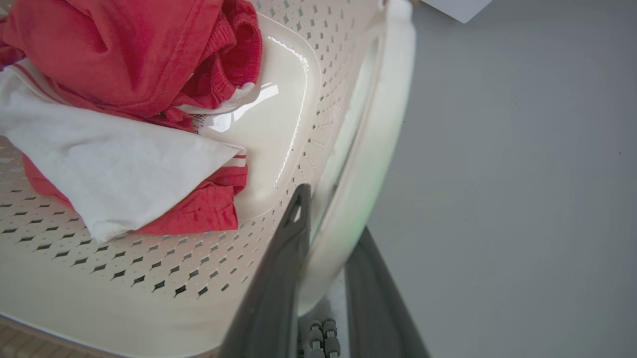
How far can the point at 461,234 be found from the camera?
0.442 meters

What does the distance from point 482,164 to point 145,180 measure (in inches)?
20.02

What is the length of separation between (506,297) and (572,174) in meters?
0.269

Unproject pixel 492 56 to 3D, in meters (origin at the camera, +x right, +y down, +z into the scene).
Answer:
(0.329, -0.224, 0.445)

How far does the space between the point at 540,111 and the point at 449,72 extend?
193 millimetres

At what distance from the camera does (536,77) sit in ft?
1.468

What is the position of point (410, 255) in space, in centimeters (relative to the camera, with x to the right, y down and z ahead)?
(16.8, 14.0, 43.4)

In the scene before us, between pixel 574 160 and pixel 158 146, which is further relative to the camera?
pixel 574 160

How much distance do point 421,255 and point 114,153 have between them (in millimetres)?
453

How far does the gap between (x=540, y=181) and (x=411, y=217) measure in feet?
0.860

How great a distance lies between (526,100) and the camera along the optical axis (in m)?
0.447

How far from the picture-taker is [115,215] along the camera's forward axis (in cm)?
17.4

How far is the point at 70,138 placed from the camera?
0.549 ft

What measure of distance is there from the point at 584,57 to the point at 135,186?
0.757 metres

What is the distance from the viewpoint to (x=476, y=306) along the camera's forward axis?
0.440 metres

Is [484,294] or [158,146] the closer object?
[158,146]

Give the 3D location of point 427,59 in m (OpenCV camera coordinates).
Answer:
(0.202, -0.213, 0.441)

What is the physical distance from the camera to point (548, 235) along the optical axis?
44.6 centimetres

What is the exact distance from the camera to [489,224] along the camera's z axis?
0.445m

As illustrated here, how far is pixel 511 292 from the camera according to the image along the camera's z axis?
0.442 m
